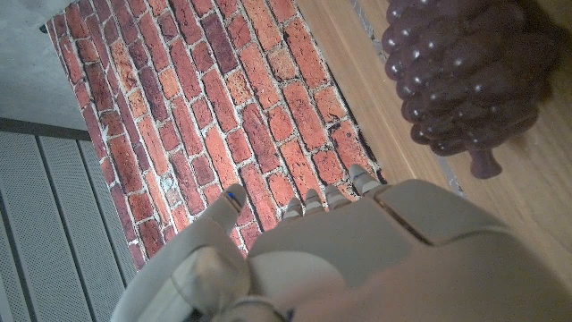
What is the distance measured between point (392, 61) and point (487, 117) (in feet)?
0.22

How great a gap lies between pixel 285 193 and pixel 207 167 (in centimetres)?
24.9

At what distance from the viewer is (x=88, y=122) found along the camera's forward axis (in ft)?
2.29

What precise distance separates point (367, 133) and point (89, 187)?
66.26 inches

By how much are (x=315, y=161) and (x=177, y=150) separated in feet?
1.42

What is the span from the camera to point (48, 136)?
1195 mm

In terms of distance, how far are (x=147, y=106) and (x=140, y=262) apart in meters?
0.47

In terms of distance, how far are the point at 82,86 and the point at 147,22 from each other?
0.33 m

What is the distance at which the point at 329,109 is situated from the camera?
0.53 m

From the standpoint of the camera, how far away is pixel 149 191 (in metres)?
0.67

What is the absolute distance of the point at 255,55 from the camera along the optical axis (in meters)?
0.57

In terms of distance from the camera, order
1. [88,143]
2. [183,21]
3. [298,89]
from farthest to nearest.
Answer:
[88,143] > [183,21] > [298,89]

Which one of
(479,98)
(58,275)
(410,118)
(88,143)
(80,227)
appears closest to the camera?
(479,98)

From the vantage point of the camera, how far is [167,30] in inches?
24.98

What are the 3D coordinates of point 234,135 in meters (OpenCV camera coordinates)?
(-0.137, -0.081, 0.580)

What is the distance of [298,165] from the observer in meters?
0.54

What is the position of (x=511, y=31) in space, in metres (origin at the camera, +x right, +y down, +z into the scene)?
(0.113, -0.061, 0.098)

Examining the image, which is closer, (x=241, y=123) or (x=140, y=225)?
(x=241, y=123)

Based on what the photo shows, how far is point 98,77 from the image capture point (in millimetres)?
710

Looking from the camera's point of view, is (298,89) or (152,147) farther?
(152,147)

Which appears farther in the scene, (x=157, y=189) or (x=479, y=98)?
(x=157, y=189)

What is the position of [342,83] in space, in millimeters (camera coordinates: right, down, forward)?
(146, -180, 474)

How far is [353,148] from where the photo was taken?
515 mm
